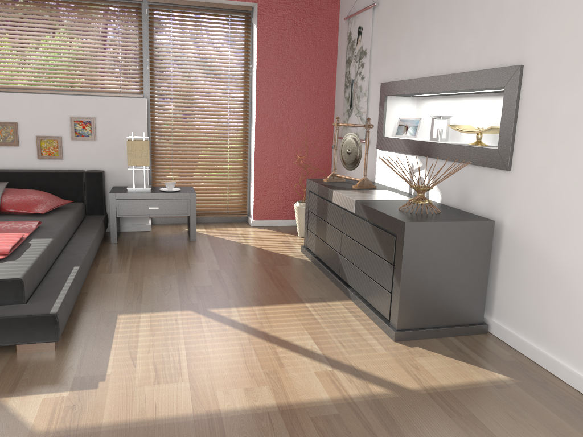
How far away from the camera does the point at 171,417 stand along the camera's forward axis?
183cm

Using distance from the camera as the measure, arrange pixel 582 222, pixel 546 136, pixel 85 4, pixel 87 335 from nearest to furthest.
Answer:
pixel 582 222, pixel 546 136, pixel 87 335, pixel 85 4

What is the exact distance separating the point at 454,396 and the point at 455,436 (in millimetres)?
271

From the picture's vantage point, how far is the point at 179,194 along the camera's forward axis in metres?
4.27

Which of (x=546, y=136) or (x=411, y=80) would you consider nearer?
(x=546, y=136)

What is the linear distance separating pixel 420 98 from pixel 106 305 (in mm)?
2681

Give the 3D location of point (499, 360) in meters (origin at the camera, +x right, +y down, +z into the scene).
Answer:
(0.97, 0.67, 2.37)

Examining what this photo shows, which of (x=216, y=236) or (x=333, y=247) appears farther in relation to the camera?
(x=216, y=236)

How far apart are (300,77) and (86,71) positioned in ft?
6.47

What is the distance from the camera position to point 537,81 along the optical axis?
2.35 meters

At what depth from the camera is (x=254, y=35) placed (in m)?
4.80

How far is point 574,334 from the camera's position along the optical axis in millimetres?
2155

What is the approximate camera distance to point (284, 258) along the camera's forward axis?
3.94m

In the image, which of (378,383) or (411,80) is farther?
(411,80)

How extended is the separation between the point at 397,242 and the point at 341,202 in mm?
803

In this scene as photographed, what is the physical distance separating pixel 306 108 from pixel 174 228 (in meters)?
1.73

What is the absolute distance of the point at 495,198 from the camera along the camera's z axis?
2.65 m

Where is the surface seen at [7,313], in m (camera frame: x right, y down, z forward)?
(-1.26, 0.42, 2.23)

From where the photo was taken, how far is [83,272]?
3.00 metres

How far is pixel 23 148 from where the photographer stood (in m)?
4.30

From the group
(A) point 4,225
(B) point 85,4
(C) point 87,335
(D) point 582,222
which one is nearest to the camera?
(D) point 582,222

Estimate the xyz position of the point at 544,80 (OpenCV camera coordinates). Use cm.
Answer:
(115, -63, 230)

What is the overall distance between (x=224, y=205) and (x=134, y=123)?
3.90 feet
